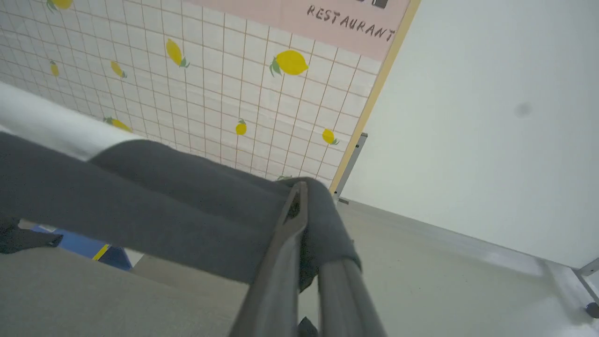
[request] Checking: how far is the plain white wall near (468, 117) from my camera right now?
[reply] 67.1 cm
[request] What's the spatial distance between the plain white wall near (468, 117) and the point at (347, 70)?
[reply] 43.4 cm
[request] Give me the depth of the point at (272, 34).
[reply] 48.0 cm
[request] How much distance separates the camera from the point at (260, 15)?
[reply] 46.4 cm
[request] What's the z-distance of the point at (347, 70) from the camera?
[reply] 49.7 cm
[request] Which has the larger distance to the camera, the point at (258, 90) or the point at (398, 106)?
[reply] the point at (398, 106)
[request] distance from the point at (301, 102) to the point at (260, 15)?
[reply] 19.7 cm
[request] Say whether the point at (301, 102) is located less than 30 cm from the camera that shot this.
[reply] no
